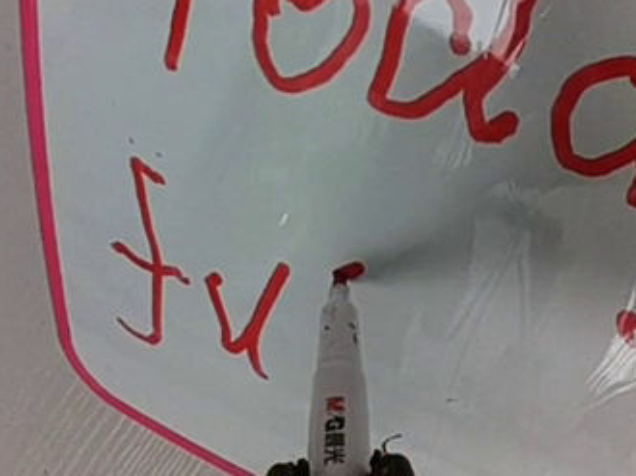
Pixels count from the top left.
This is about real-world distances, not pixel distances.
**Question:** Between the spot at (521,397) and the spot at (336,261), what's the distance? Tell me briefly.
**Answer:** 6 centimeters or so.

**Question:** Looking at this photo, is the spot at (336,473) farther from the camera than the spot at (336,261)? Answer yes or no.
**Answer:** No.

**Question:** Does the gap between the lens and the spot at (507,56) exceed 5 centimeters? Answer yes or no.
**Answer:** Yes.

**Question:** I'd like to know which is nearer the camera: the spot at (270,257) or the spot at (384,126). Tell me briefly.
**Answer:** The spot at (384,126) is nearer.

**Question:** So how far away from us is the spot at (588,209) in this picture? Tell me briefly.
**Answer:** Somewhere near 12 centimeters.

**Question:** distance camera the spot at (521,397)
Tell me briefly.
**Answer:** Approximately 15 centimeters.

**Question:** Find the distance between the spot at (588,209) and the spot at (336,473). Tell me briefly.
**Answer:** My estimate is 7 centimeters.

